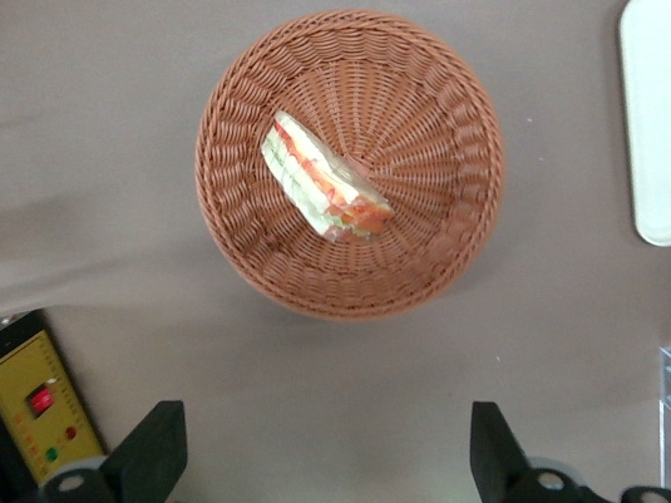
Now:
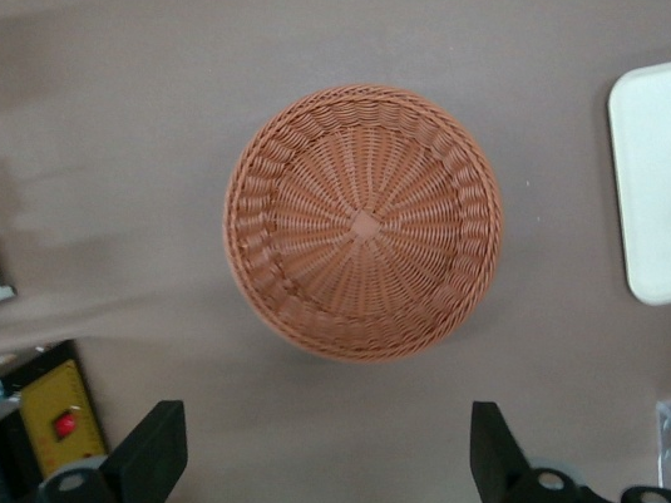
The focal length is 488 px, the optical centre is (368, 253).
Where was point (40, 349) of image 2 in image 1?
[6, 321]
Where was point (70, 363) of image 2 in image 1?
[42, 334]
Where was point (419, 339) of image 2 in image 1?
[416, 293]
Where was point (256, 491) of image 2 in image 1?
[251, 454]
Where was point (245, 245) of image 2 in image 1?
[221, 199]
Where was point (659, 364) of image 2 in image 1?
[664, 308]
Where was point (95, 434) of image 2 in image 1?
[76, 406]
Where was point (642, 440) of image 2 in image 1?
[645, 386]
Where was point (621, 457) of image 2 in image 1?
[623, 403]
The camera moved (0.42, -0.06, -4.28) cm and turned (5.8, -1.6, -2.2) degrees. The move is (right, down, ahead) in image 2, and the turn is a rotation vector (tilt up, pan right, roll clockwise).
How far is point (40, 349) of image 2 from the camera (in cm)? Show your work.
Match in image 1: (6, 321)
Lens distortion: small
Corrected for the turn = (6, 321) rotated by (-5.8, 1.6, 2.2) degrees = (17, 357)
Parallax in x = 17 − 40 = -23 px
Pixels from centre = 17 − 368 = -351 px
Depth = (focal length × move right − pixels from centre × move ahead) ÷ parallax = (488 × 0.42 − (-351) × (-4.28)) ÷ (-23) = (204.96 − 1502.28) ÷ (-23) = -1297.32 ÷ (-23) = 56.4 cm
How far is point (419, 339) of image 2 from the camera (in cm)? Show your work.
Match in image 1: (416, 293)
Lens distortion: small
Corrected for the turn = (416, 293) rotated by (-5.8, 1.6, 2.2) degrees = (428, 346)
Parallax in x = 428 − 419 = 9 px, too small to triangulate
Depth by eye ≈ 53.5 cm
